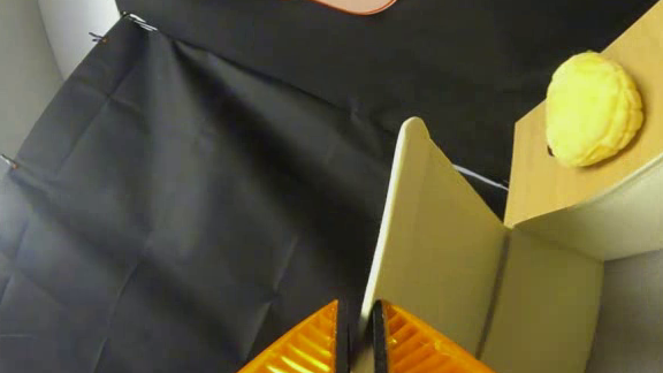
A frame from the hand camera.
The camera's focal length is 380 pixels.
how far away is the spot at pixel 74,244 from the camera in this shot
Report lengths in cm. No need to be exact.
87 cm.
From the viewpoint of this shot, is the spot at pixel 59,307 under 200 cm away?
Yes.
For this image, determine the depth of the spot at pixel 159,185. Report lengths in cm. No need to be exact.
97 cm.
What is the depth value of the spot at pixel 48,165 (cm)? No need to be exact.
93 cm.
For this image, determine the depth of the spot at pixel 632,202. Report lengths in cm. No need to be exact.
23 cm.
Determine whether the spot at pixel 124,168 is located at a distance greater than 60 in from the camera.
No.
